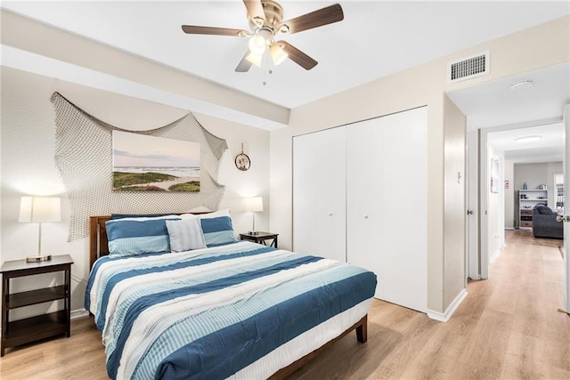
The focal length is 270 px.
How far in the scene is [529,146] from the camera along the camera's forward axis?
532 centimetres

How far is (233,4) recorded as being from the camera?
1.99 metres

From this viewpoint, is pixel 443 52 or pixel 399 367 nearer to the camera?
pixel 399 367

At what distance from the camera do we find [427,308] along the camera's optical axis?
111 inches

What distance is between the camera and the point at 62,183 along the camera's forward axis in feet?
8.86

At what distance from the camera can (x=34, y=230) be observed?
2.55 metres

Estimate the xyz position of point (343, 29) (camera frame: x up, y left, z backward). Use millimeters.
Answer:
(1346, -490, -2303)

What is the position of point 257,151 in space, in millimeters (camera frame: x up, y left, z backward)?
(634, 450, -4539)

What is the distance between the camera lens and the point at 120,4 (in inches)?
79.6

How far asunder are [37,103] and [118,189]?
3.44ft

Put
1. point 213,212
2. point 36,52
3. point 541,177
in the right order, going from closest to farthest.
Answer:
point 36,52 < point 213,212 < point 541,177

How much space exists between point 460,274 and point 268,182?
3.00 meters

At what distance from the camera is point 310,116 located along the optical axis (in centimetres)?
404

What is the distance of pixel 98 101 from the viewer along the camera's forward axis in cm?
293

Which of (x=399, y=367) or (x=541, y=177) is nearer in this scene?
(x=399, y=367)

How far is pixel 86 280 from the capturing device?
282cm

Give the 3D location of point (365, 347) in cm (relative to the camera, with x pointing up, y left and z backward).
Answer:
(-128, -65, -222)

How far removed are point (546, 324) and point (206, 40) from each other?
13.5 feet

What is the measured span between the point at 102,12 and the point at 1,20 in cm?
76

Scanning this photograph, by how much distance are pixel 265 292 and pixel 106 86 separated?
2.70m

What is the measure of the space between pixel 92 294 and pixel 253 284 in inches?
64.2

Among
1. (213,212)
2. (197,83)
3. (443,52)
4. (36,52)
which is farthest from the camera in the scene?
(213,212)

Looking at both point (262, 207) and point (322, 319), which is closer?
point (322, 319)
